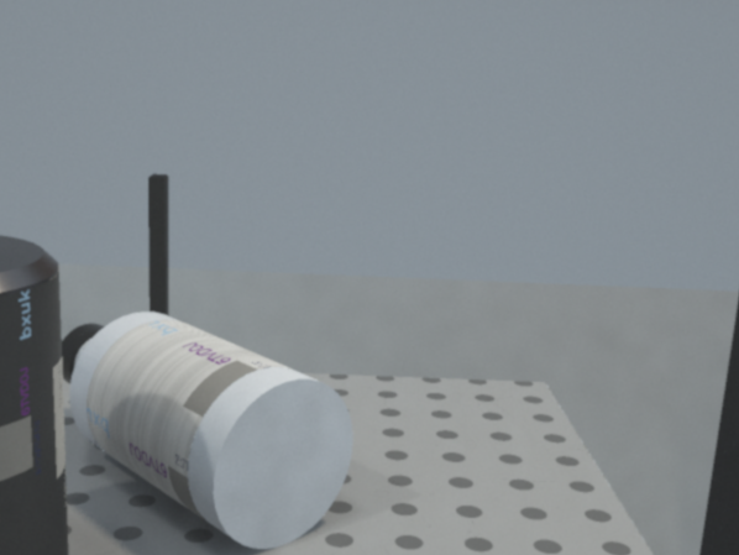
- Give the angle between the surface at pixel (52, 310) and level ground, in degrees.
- approximately 90 deg
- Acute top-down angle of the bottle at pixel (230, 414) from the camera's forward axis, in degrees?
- approximately 44 deg
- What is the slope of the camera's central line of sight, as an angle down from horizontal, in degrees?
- approximately 13 deg
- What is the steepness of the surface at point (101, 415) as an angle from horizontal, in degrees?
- approximately 89 deg
